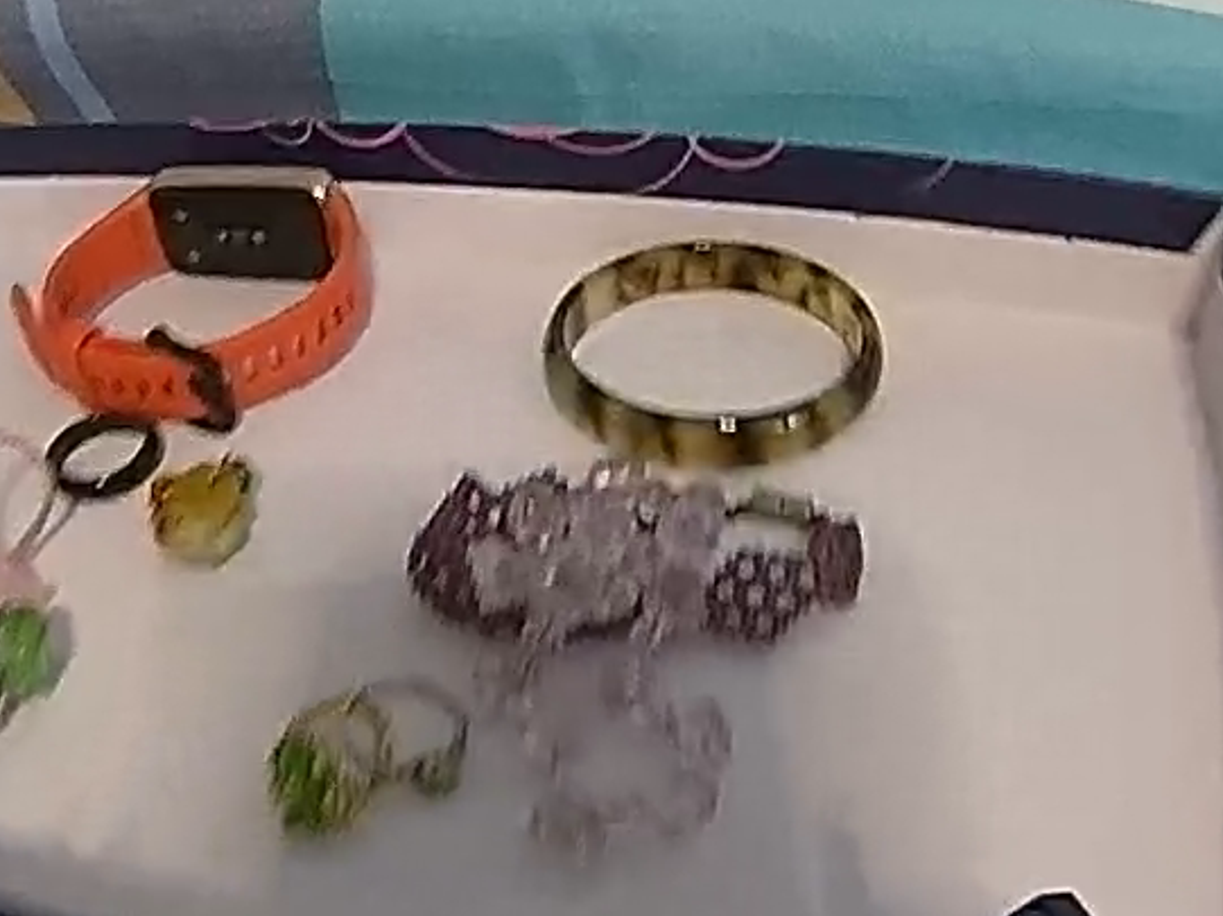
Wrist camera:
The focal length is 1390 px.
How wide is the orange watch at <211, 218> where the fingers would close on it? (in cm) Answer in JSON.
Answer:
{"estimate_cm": 6.7}
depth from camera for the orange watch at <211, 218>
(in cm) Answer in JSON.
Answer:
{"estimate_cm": 28.3}
